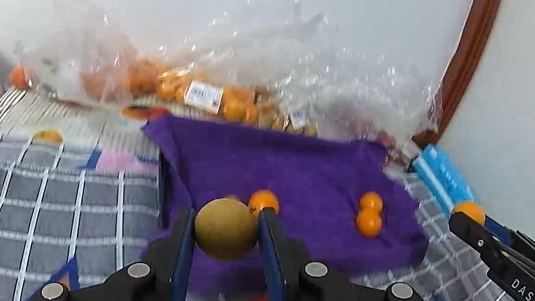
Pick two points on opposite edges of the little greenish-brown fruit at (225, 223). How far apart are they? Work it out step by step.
Actual size ≈ 2.5 cm
Edge pixels: (223, 198), (229, 260)
Size in the image = √((229 - 223)² + (260 - 198)²) = 62 px
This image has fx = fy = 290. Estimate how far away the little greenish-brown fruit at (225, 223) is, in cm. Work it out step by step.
Depth = focal length · actual size / size in the image = 290 · 2.5 / 62 = 11.7 cm
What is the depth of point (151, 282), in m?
0.073
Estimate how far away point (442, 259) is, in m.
0.301
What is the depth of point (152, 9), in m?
0.443
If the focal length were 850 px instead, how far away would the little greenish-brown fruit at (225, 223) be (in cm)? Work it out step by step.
Depth = focal length · actual size / size in the image = 850 · 2.5 / 62 = 34.3 cm
